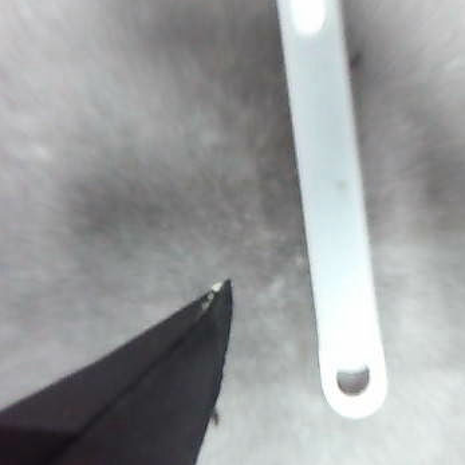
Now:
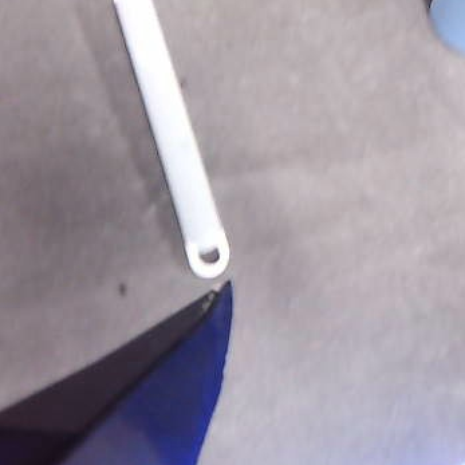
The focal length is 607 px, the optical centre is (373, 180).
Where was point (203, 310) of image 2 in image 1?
on the gripper
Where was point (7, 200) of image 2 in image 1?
[64, 243]
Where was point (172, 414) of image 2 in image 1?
on the gripper
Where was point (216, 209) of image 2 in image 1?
[376, 291]
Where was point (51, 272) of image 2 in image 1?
hidden
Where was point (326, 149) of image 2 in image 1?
out of view
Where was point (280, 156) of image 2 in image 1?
out of view
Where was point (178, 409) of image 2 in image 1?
on the gripper
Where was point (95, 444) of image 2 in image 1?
on the gripper
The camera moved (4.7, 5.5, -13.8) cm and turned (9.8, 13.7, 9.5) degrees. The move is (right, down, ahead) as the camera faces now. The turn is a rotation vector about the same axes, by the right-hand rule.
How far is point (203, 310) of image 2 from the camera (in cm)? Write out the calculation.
Same point in image 1: it moves with the camera, so can't triangulate
Depth by eye ≈ 11.5 cm
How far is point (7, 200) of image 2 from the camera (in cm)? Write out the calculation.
Same point in image 1: (64, 243)
Lens distortion: small
Without the rotation = (64, 243) rotated by (-9.8, -13.7, -9.5) degrees = (-140, 449)
Disparity in y = 449 - 200 = 249 px
Pixels from centre = 449 - 180 = 269 px
Depth = (focal length * move down - pixels from centre * move ahead) / disparity = (607 * 5.5 - 269 * (-13.8)) / 249 = (3338.5 - (-3712.2)) / 249 = 7050.7 / 249 = 28.3 cm
